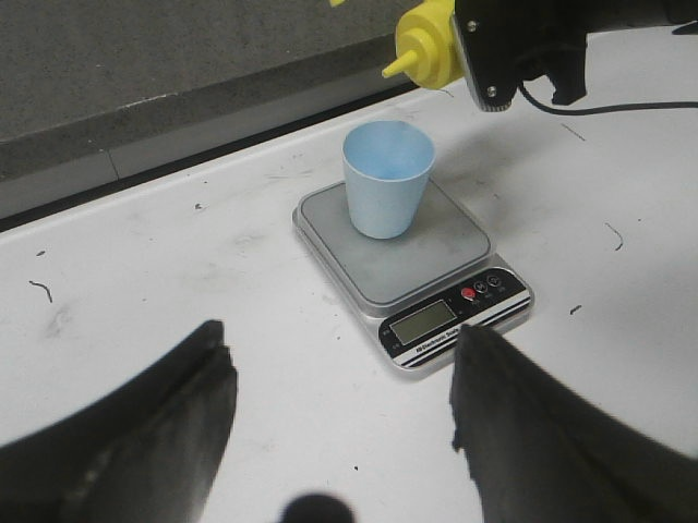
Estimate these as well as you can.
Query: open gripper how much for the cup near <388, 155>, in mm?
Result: 65 millimeters or so.
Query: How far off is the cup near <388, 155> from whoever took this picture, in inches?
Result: The cup near <388, 155> sits about 18.2 inches away.
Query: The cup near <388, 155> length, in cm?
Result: Best guess, 9.9 centimeters.
